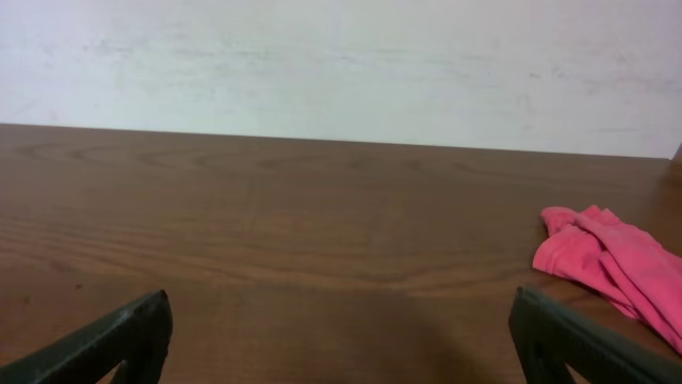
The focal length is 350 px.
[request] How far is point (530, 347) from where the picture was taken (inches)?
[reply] 3.3 inches
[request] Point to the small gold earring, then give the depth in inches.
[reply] No small gold earring in view, so I can't say.
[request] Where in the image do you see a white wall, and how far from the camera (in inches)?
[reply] (341, 64), 21.0 inches
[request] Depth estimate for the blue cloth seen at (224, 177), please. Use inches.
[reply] I can't see the blue cloth here.
